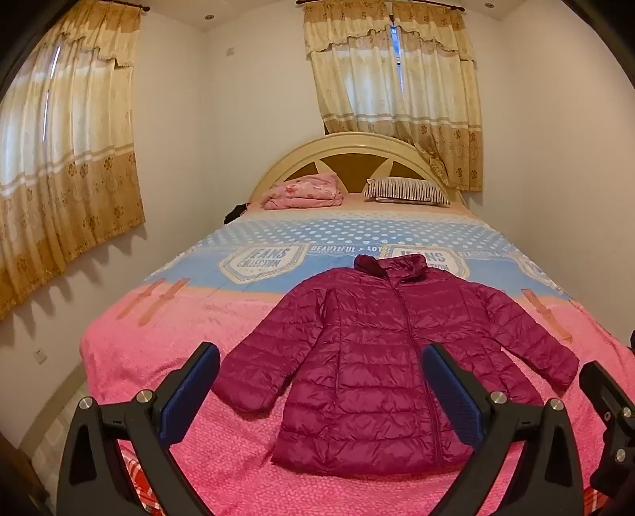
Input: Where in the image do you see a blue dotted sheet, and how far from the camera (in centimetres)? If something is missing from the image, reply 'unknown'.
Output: (337,230), 113.9 centimetres
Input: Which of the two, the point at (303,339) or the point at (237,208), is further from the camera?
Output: Between the point at (303,339) and the point at (237,208), the greater distance from the camera belongs to the point at (237,208).
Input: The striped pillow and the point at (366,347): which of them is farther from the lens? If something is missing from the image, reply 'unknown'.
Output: For the striped pillow versus the point at (366,347), the deeper object is the striped pillow.
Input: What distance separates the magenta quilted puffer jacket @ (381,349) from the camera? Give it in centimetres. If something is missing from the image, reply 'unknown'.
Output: Along the camera's viewing axis, the magenta quilted puffer jacket @ (381,349) is 41.6 centimetres out.
